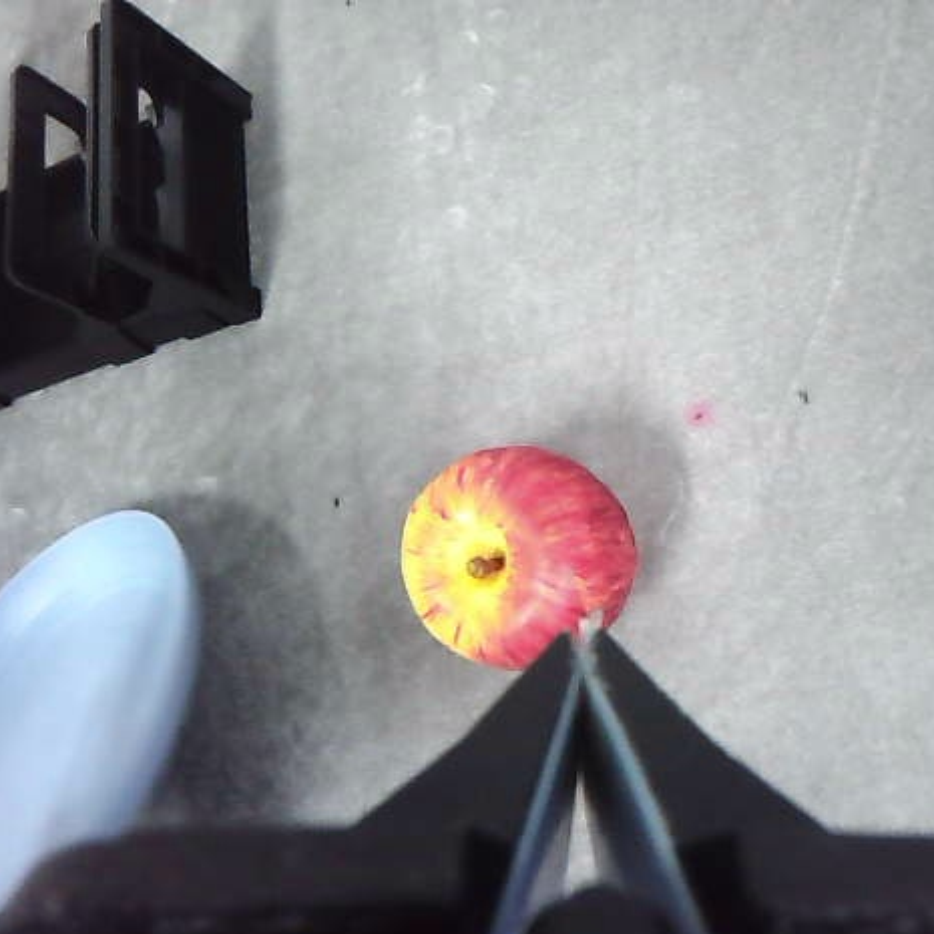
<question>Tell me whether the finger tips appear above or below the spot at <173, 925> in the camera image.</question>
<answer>above</answer>
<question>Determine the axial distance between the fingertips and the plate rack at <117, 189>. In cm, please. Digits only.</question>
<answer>26.1</answer>
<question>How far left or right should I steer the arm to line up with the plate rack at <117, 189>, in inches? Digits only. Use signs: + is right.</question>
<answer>-7.3</answer>
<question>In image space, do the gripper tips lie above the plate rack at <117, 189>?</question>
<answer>no</answer>
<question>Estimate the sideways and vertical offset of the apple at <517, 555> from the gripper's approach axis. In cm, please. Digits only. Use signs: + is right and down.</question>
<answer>-2.1, 4.9</answer>
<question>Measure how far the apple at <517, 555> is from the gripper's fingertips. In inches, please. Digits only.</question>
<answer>5.6</answer>
